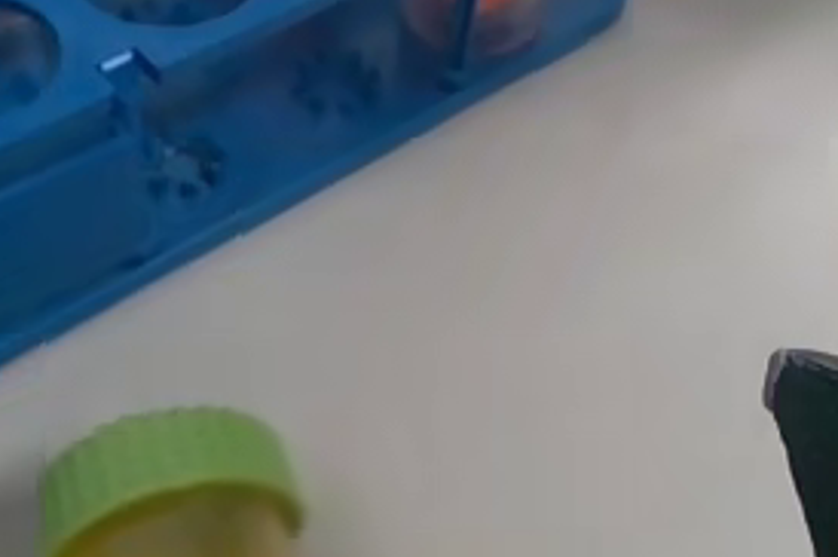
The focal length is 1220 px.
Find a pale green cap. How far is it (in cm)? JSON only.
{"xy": [142, 460], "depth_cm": 14.9}
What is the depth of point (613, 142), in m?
0.221
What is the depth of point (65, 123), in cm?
16.6
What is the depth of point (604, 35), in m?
0.239
